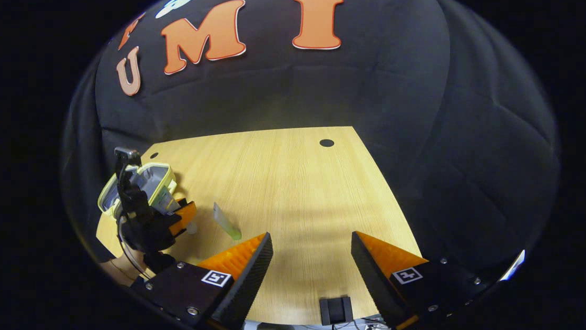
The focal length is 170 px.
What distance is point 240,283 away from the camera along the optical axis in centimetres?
7.2

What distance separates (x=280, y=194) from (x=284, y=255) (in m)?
0.186

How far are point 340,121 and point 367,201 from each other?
44.1cm

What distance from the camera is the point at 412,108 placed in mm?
511

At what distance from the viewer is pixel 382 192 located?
41.4cm

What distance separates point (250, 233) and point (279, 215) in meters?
0.086

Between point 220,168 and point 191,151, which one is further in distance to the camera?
point 191,151

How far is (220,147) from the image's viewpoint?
0.663m

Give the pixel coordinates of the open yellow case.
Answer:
(153, 177)

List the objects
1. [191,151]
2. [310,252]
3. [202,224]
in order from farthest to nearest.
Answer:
[191,151] → [202,224] → [310,252]

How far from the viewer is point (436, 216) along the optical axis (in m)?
0.563

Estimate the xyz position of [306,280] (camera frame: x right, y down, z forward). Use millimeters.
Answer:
(20, 253, 259)

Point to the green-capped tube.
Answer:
(226, 220)

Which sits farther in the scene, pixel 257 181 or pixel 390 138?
pixel 390 138

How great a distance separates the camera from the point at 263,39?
0.411m

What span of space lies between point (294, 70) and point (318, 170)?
15.85 inches

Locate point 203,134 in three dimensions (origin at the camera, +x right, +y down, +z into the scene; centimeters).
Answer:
(-44.2, -16.5, 74.5)

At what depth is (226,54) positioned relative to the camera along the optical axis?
440mm

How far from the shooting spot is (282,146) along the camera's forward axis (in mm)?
626
